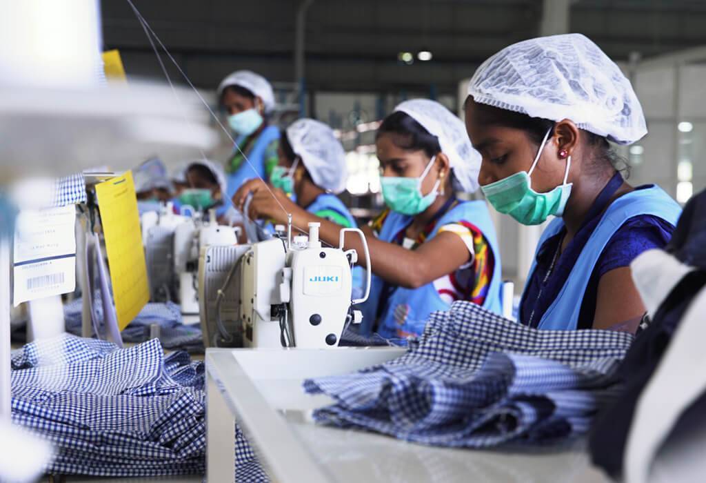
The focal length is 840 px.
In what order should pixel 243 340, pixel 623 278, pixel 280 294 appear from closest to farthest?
pixel 623 278 < pixel 280 294 < pixel 243 340

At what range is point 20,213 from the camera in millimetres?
686

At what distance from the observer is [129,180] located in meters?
2.56

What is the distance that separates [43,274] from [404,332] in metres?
1.26

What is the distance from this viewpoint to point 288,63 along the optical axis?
14008 millimetres

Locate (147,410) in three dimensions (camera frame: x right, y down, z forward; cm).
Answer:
(-35, 29, 145)

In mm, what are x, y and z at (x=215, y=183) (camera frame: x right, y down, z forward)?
(-1020, -432, 6219)

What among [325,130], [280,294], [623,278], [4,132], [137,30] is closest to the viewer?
[4,132]

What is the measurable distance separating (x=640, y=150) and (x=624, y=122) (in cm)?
701

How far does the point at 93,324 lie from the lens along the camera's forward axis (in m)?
2.41

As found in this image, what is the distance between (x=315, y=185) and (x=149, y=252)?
0.99 meters

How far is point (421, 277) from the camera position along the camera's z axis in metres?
2.45

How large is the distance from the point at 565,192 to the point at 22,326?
1.65 meters

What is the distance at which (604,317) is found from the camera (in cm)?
145

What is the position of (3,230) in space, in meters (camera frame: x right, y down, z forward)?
(-0.29, -0.01, 0.68)

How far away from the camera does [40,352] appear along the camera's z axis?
1.72m

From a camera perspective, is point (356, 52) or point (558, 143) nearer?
point (558, 143)

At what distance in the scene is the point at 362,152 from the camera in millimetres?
11578

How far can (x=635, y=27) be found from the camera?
45.1 feet

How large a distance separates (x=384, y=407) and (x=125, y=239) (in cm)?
167

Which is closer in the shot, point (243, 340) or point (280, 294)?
point (280, 294)

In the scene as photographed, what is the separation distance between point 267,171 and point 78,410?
10.8 ft

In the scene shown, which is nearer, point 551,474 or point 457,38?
point 551,474
